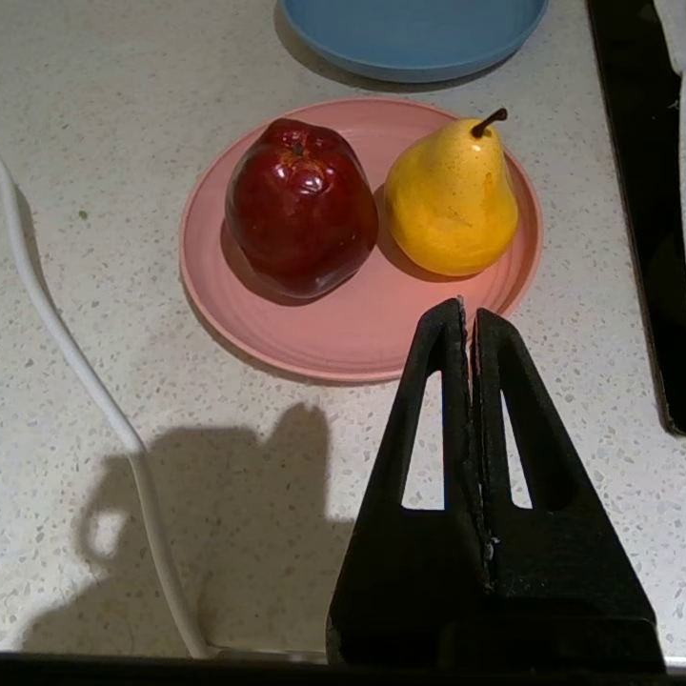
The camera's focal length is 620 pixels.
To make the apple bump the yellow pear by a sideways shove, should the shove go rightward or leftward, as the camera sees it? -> rightward
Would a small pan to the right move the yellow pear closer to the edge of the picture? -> no
